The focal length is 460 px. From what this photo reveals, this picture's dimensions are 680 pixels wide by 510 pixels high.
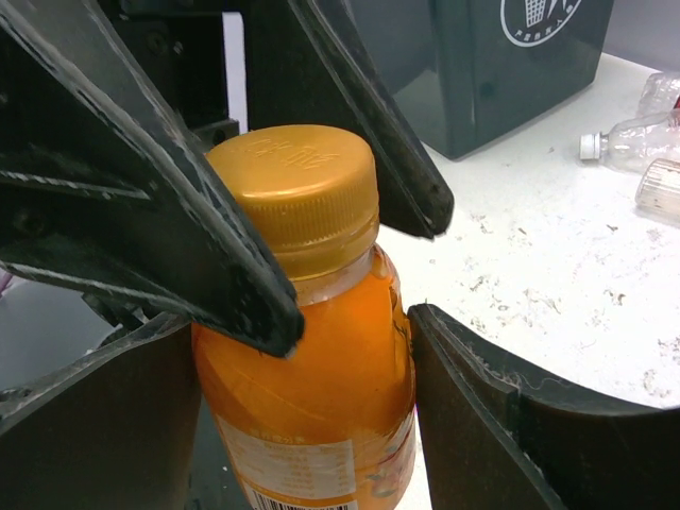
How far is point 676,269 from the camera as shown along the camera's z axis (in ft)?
1.533

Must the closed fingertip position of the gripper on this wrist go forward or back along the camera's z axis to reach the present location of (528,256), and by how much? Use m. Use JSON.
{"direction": "forward", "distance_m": 0.371}

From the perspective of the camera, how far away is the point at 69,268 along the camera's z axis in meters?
0.098

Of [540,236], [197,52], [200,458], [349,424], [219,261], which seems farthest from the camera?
[540,236]

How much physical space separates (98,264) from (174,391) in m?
0.035

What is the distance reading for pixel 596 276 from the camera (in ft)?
1.586

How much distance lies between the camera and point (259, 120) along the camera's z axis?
0.147 m

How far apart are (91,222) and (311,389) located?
59 millimetres

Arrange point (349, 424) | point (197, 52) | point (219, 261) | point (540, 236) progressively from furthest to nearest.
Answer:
point (540, 236), point (197, 52), point (349, 424), point (219, 261)

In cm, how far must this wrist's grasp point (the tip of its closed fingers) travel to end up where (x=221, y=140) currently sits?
6.7

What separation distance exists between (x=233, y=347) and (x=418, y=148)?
0.068 metres

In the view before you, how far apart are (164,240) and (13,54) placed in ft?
0.160

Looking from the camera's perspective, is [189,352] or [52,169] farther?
[189,352]

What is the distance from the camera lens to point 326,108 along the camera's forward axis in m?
0.127

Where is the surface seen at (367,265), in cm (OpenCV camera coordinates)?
(0.6, 0.2, 10.4)

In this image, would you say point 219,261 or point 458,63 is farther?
point 458,63

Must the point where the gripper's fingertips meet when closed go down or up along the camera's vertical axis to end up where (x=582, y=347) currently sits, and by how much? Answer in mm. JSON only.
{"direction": "down", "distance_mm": 68}

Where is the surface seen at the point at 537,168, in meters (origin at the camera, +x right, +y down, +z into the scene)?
(0.255, -0.112, 0.609)

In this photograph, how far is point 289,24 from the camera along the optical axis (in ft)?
0.406

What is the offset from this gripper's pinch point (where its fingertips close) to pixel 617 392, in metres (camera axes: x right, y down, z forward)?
(0.247, 0.100, 0.254)

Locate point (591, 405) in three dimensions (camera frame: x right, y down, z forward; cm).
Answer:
(3.6, 2.2, 6.8)

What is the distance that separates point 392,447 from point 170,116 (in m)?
0.094

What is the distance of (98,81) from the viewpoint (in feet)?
0.246

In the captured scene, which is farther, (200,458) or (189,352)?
(200,458)

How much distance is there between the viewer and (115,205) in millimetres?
88

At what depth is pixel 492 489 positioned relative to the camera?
0.267 ft

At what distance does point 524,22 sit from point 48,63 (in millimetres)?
584
